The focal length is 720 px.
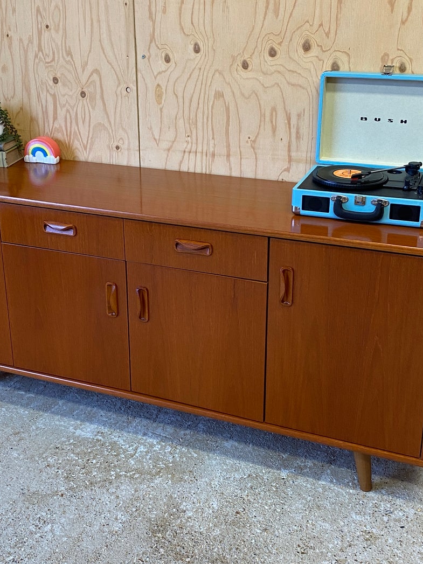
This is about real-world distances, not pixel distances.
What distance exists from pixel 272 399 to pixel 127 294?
0.54 m

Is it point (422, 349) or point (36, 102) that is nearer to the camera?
point (422, 349)

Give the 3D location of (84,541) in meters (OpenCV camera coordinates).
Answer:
(-0.35, 0.71, 1.99)

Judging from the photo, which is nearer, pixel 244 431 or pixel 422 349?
pixel 422 349

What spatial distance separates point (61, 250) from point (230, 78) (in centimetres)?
77

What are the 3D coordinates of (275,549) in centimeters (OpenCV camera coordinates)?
(17, 72, 198)

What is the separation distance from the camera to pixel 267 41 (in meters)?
2.20

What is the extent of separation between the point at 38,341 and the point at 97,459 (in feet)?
1.44

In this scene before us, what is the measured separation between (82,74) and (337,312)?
121 cm

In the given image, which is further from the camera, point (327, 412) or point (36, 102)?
point (36, 102)

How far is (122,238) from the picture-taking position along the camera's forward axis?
2.14m

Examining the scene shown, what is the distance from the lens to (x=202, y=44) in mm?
2279

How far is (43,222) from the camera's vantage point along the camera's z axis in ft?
7.27

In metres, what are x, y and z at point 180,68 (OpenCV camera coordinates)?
(-0.10, -0.70, 2.33)

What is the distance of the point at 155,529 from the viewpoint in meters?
2.04

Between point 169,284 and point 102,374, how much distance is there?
1.44 feet

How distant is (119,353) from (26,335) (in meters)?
0.35

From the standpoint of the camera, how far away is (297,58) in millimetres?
2193

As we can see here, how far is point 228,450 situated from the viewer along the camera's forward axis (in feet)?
7.78

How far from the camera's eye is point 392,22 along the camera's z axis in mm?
2071

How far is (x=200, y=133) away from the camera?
2.39 meters
